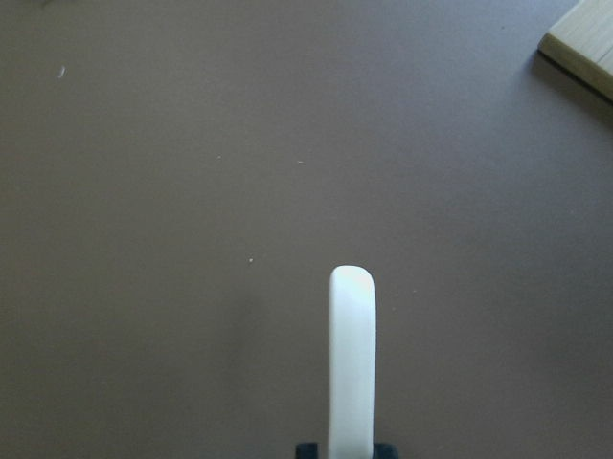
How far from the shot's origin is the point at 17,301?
0.277 m

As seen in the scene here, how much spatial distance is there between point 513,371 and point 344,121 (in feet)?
0.627

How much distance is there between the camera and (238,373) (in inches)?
10.12

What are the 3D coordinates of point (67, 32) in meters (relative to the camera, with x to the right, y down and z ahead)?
(-0.190, -0.156, 0.350)

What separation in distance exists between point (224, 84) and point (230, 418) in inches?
8.95

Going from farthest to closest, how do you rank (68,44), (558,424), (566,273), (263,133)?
(68,44) > (263,133) > (566,273) > (558,424)

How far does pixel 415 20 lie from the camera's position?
34.2 centimetres

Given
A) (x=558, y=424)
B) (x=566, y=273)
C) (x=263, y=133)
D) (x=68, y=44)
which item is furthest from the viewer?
(x=68, y=44)

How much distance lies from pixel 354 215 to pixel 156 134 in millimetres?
152

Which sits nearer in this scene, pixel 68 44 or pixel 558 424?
pixel 558 424

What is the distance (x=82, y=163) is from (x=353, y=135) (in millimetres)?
190

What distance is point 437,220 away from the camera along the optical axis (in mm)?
285

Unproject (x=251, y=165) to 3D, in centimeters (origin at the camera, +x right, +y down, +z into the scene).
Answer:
(-3.8, -4.3, 30.2)

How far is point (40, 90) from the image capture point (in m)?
0.332

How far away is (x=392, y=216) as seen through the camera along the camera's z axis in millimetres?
286

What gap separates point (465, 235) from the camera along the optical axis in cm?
28.1

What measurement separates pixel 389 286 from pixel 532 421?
0.346 feet

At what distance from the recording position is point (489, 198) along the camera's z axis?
29.0cm

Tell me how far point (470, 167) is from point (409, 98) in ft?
0.222

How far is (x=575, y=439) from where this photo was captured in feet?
0.782

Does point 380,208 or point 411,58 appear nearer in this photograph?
point 380,208

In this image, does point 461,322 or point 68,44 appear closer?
point 461,322

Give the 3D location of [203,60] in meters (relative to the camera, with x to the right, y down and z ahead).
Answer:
(-0.079, -0.127, 0.334)
